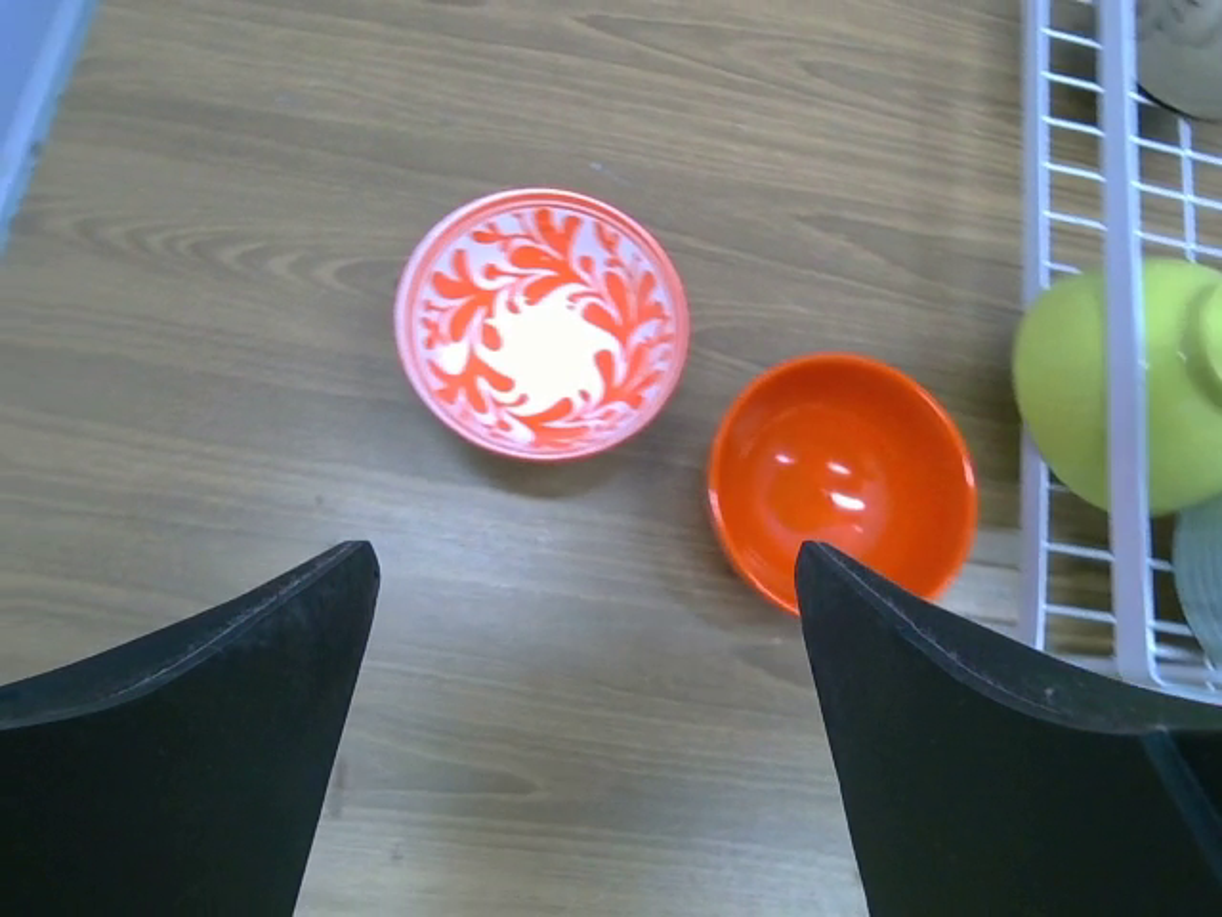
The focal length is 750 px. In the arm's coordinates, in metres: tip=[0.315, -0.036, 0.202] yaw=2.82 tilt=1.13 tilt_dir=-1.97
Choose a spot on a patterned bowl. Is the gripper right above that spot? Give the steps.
Patterned bowl: pixel (541, 306)
Going straight down, the gripper lands at: (539, 616)
Error right in the picture ≈ -0.002 m
Error up in the picture ≈ 0.136 m
Picture right, in the arm's axes = (cos(yaw), sin(yaw)) = (cos(2.82), sin(2.82)) = (-0.949, 0.316)
Picture up, in the arm's axes = (-sin(yaw), cos(yaw)) = (-0.316, -0.949)
Move = error right * picture right + error up * picture up = -0.002 * (-0.949, 0.316) + 0.136 * (-0.316, -0.949) = (-0.041, -0.130) m
New position = tip + move = (0.315, -0.036) + (-0.041, -0.130) = (0.274, -0.166) m
Distance to move = sqrt((-0.041)^2 + (-0.130)^2) = 0.136 m
Lined up (within 0.02 m)? 0.136 >= 0.02, so no
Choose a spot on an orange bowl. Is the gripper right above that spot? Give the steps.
Orange bowl: pixel (837, 453)
Going straight down, the gripper lands at: (539, 616)
Error right in the picture ≈ 0.128 m
Error up in the picture ≈ 0.069 m
Picture right, in the arm's axes = (cos(yaw), sin(yaw)) = (cos(2.82), sin(2.82)) = (-0.949, 0.316)
Picture up, in the arm's axes = (-sin(yaw), cos(yaw)) = (-0.316, -0.949)
Move = error right * picture right + error up * picture up = 0.128 * (-0.949, 0.316) + 0.069 * (-0.316, -0.949) = (-0.143, -0.025) m
New position = tip + move = (0.315, -0.036) + (-0.143, -0.025) = (0.172, -0.061) m
Distance to move = sqrt((-0.143)^2 + (-0.025)^2) = 0.145 m
Lined up (within 0.02 m)? 0.145 >= 0.02, so no
